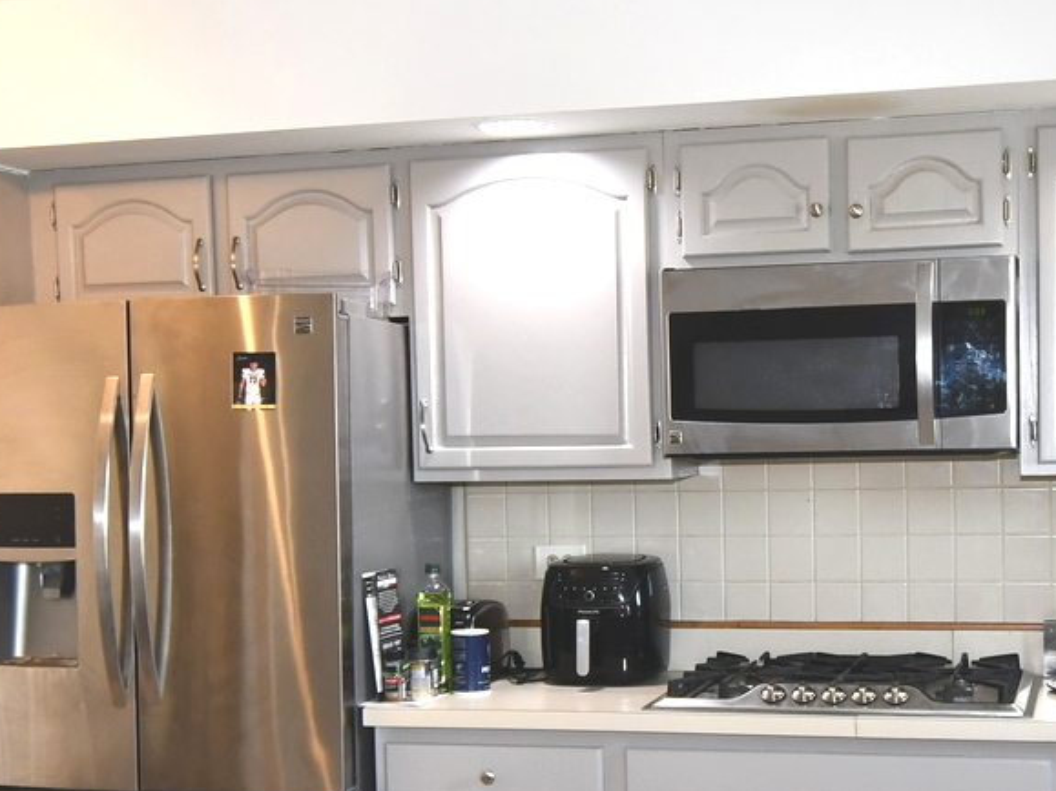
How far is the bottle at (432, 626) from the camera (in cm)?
394.2
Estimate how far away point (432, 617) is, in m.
3.903
